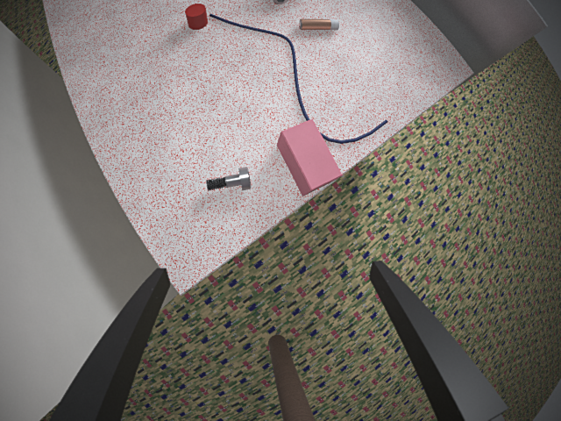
### The block at (308,157) from the bolt at (231,181), distance? Measure in meters.
0.102 metres

### Give me the depth of the block at (308,157). Measure in meters.
0.310 metres

### Which of these is closer to the viewer: the battery at (318,24) or point (535,139)?
the battery at (318,24)

